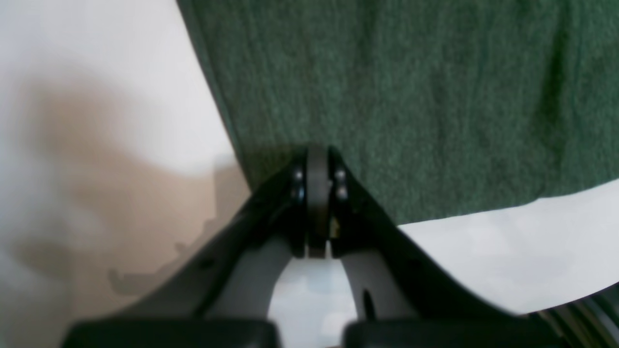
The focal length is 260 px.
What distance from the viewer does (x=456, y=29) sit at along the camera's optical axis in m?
0.117

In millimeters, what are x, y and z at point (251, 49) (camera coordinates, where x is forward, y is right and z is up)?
(113, -27, 55)

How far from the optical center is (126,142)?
119mm

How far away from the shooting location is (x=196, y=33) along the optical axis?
107 millimetres

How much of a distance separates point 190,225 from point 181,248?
0.017 m

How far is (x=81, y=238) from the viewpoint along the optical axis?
142 mm

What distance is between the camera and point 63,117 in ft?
0.379

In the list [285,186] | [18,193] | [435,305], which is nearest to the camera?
[435,305]

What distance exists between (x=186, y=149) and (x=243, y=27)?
0.195 feet

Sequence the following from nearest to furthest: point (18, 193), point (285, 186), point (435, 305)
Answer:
1. point (435, 305)
2. point (285, 186)
3. point (18, 193)

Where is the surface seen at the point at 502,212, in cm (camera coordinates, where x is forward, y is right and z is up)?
(13.9, 10.0, -1.9)

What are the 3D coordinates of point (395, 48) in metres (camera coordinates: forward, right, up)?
(0.117, 0.036, 0.058)

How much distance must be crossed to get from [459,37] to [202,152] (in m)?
0.129

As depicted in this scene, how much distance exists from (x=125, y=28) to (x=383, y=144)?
0.394 ft

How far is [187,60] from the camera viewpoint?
0.109 metres

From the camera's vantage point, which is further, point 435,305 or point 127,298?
point 127,298

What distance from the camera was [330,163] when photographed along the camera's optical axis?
0.344 feet

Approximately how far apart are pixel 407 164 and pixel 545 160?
0.232 ft

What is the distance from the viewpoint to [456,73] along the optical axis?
123 mm

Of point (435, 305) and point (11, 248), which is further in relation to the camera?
point (11, 248)

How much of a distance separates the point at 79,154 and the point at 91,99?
3.0 cm

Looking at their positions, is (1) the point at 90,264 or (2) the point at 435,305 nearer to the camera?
(2) the point at 435,305

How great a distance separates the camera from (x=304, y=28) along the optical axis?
11.2 cm
